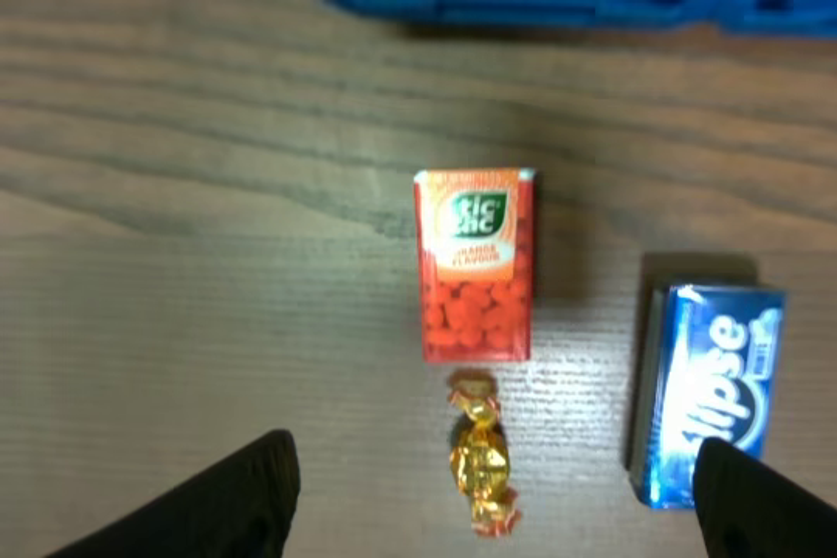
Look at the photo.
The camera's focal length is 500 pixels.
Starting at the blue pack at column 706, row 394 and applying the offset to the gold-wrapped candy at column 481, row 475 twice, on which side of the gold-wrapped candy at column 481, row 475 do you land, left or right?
Left
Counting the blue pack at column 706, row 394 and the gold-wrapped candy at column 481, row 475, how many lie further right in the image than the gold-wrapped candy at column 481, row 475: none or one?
One
